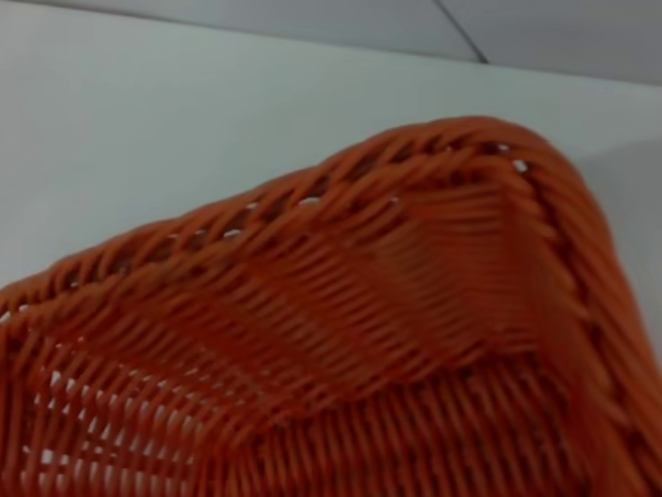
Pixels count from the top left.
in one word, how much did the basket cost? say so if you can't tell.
unknown
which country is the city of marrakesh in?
morocco
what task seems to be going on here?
unclear, maybe reaching into an empty-looking basket
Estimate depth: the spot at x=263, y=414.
About 317 mm.
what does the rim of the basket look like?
the rim has a twisted, braided pattern like a rope.
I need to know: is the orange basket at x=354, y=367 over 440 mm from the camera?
No.
